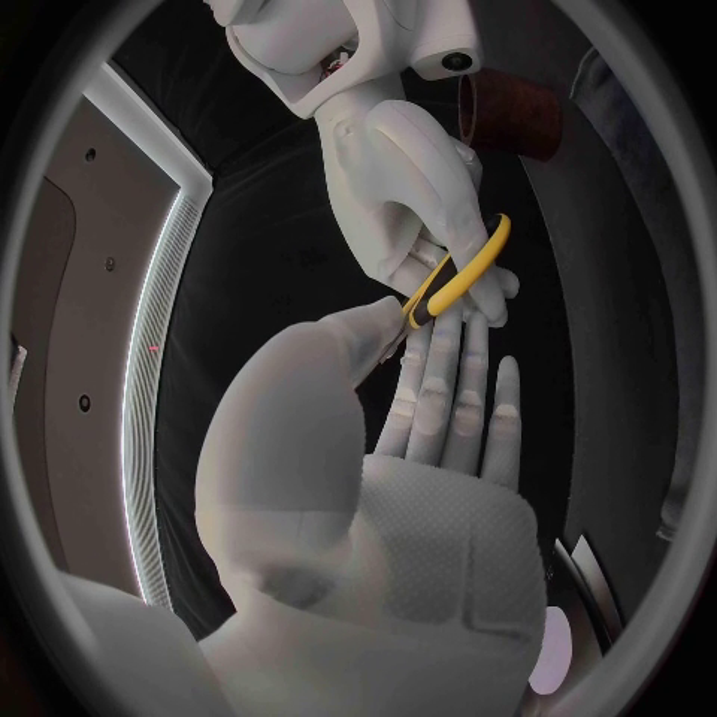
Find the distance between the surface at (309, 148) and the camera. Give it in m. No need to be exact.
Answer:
The distance between the lens and the surface at (309, 148) is 0.79 meters.
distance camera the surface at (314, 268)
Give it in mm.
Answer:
The surface at (314, 268) sits 641 millimeters from the camera.
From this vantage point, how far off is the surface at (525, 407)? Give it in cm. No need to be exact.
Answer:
Measured from the camera, the surface at (525, 407) is 41 centimeters away.
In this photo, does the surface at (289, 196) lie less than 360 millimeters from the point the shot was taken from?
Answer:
no
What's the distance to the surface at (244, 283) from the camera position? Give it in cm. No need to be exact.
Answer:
The distance from the camera to the surface at (244, 283) is 74 centimeters.
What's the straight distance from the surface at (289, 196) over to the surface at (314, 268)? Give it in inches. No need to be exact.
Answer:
The segment joining the surface at (289, 196) and the surface at (314, 268) has a length of 15 inches.
